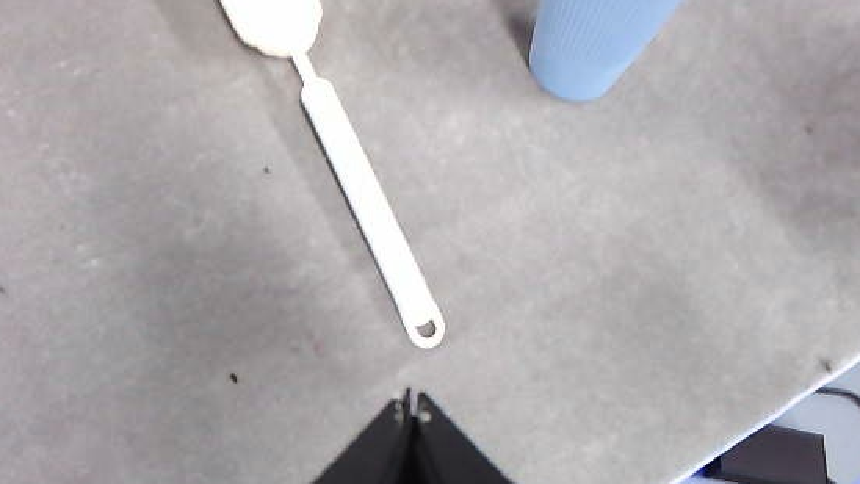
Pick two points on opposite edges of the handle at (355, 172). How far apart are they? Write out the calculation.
Physical size: about 17.2 cm
Opposite edges: (311, 75), (434, 345)
Size in pixels = sqrt((434 - 311)^2 + (345 - 75)^2) = 297 px
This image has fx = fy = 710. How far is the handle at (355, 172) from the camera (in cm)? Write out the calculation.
Distance = focal length * physical size / size in pixels = 710 * 17.2 / 297 = 41.1 cm
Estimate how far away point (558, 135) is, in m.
0.437
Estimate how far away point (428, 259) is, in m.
0.390
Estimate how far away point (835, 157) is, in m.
0.459
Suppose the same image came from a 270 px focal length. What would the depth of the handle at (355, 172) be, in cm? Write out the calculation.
Distance = focal length * physical size / size in pixels = 270 * 17.2 / 297 = 15.6 cm
